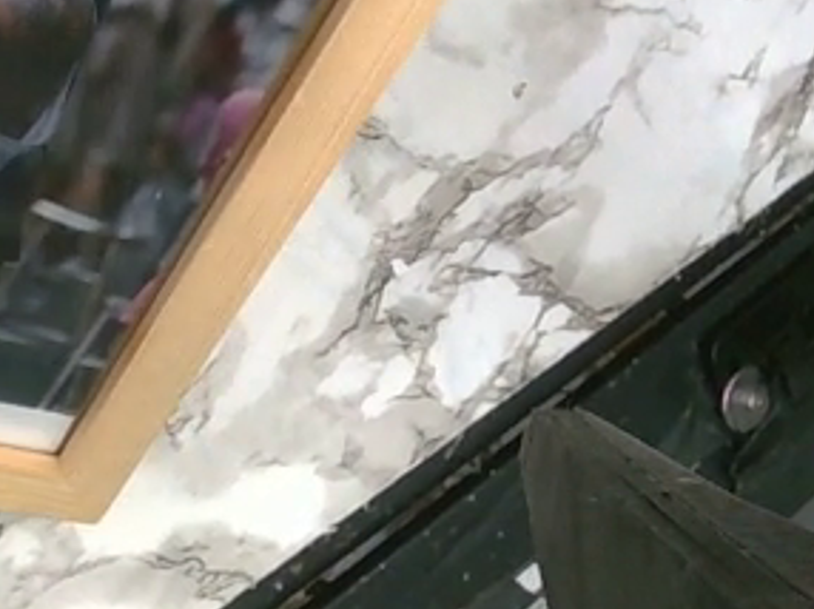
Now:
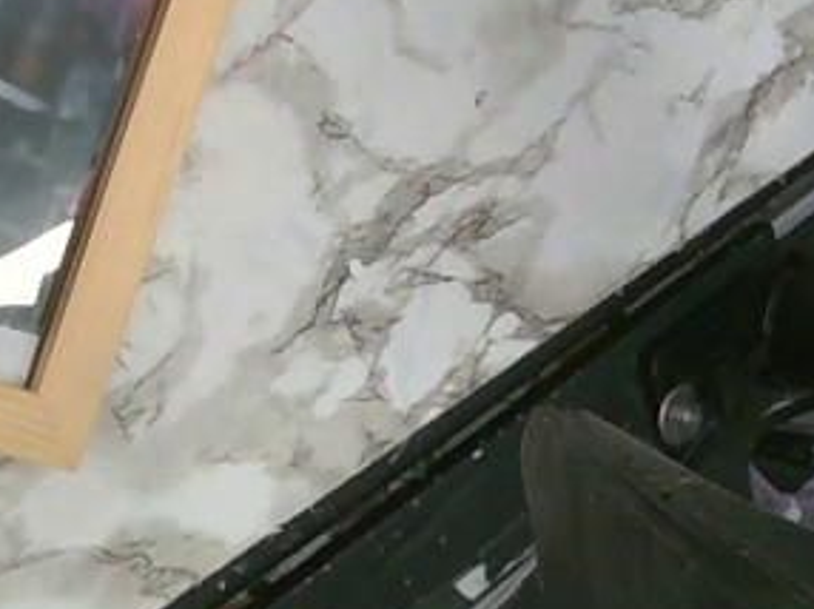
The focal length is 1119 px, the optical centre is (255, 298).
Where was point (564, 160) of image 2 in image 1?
[610, 147]
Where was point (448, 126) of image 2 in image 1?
[487, 120]
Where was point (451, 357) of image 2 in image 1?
[501, 351]
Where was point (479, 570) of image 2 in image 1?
[540, 563]
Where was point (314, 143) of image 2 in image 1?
[350, 146]
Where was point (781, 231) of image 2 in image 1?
out of view
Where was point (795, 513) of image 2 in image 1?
out of view
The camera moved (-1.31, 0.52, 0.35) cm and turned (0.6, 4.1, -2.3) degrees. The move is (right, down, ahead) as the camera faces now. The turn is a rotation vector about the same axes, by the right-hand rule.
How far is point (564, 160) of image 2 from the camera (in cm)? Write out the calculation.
In image 1: (610, 147)
Lens distortion: small
Corrected for the turn = (610, 147) rotated by (-0.6, -4.1, 2.3) degrees = (529, 174)
Disparity in x = 529 - 564 = -35 px
Pixels from centre = 529 - 255 = 274 px
Depth = (focal length * move right - pixels from centre * move ahead) / disparity = (1119 * (-1.31) - 274 * 0.35) / (-35) = (-1465.89 - 95.9) / (-35) = -1561.79 / (-35) = 44.6 cm
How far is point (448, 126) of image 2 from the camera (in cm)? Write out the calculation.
In image 1: (487, 120)
Lens distortion: small
Corrected for the turn = (487, 120) rotated by (-0.6, -4.1, 2.3) degrees = (411, 142)
Disparity in x = 411 - 448 = -37 px
Pixels from centre = 411 - 255 = 156 px
Depth = (focal length * move right - pixels from centre * move ahead) / disparity = (1119 * (-1.31) - 156 * 0.35) / (-37) = (-1465.89 - 54.6) / (-37) = -1520.49 / (-37) = 41.1 cm
